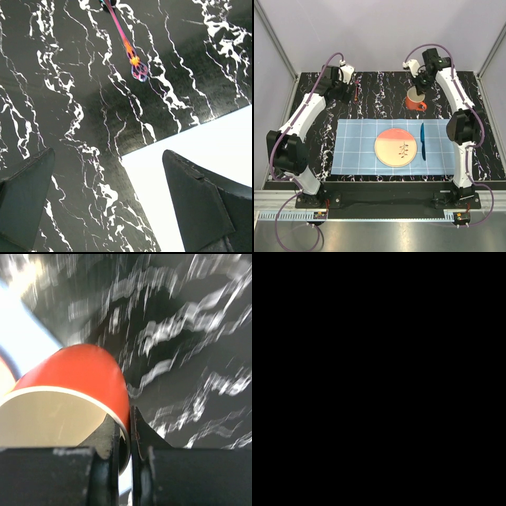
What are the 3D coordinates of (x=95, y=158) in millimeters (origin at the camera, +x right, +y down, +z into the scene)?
(-53, 56, 350)

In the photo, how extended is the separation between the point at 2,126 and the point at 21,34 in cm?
17.9

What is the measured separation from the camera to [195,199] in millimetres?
98

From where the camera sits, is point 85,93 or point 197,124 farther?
point 85,93

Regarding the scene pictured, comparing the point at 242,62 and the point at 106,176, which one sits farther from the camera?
the point at 106,176

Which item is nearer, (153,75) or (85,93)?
(153,75)

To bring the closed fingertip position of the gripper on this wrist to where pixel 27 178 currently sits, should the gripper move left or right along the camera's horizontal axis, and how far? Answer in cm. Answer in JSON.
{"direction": "left", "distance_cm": 3.6}

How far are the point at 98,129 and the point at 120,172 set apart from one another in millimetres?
81

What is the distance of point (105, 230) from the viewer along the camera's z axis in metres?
0.354

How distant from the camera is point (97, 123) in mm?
346

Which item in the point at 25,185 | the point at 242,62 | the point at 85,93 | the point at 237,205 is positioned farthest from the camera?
the point at 85,93

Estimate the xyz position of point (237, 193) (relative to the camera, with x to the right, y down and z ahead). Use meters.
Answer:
(0.040, 0.024, 0.075)

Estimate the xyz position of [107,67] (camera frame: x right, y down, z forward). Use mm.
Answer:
(-30, -98, 338)

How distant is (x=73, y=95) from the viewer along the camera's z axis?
352 millimetres

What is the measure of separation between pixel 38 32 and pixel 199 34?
272mm

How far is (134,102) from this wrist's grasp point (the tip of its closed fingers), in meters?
0.195

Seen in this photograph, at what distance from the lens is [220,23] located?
0.995ft

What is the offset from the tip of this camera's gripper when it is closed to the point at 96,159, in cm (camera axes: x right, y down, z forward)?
(-3.8, 3.7, 20.2)

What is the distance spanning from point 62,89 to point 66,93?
1.0cm

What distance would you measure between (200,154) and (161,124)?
7.4 cm

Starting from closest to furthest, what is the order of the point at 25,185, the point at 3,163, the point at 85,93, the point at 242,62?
the point at 25,185 → the point at 242,62 → the point at 85,93 → the point at 3,163

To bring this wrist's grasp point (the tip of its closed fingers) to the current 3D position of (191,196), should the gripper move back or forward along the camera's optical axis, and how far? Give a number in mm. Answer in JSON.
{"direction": "back", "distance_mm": 46}

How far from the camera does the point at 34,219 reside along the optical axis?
0.109 meters

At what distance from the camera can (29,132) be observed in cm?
37.3

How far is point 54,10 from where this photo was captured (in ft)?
1.149

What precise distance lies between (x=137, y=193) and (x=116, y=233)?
8.3cm

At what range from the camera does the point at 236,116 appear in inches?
11.94
